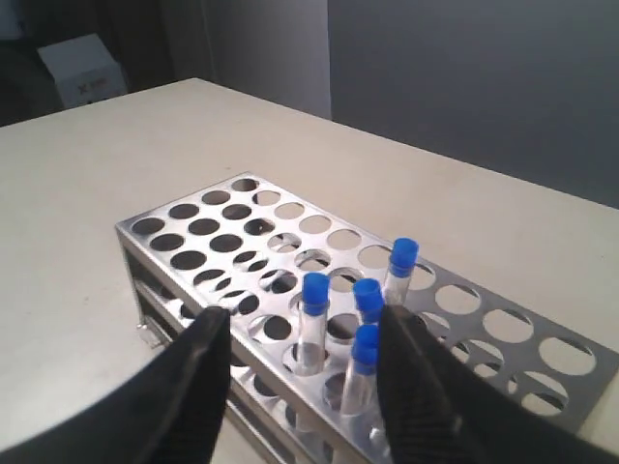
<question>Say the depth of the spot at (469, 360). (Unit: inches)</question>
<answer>It's 8.4in away.</answer>
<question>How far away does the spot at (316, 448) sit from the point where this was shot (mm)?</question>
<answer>It's about 212mm away.</answer>
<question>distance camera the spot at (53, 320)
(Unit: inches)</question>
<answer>That's 14.5in.</answer>
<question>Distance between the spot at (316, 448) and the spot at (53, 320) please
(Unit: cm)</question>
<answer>That's roughly 25.3cm.</answer>
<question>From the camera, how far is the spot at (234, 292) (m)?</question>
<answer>Its depth is about 0.253m.</answer>
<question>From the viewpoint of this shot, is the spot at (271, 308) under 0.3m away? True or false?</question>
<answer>true</answer>
